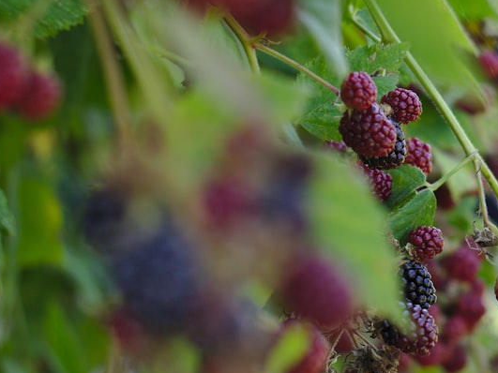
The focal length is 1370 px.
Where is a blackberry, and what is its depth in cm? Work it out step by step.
Position in the image: (158, 280)
Opposite edges: (153, 232), (163, 334)
Span in pixels = √((163 - 153)² + (334 - 232)²) = 102 px
True span ≈ 1.9 cm
Distance from the camera = focal length × true span / span in pixels = 1370 × 1.9 / 102 = 25.5 cm
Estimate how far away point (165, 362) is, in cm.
25.9
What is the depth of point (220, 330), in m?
0.251
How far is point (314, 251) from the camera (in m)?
0.260
